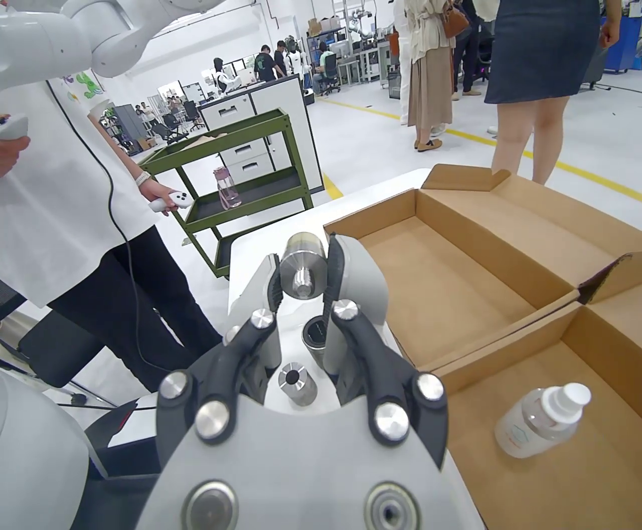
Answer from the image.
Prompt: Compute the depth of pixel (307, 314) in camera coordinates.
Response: 39.3 centimeters

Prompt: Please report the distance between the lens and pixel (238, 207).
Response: 118.1 centimeters

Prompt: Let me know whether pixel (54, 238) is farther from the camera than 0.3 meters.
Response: yes

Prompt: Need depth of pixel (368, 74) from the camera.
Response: 527.8 centimeters

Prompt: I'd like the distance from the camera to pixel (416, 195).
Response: 48.8 centimeters

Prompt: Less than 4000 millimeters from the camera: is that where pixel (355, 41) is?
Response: no

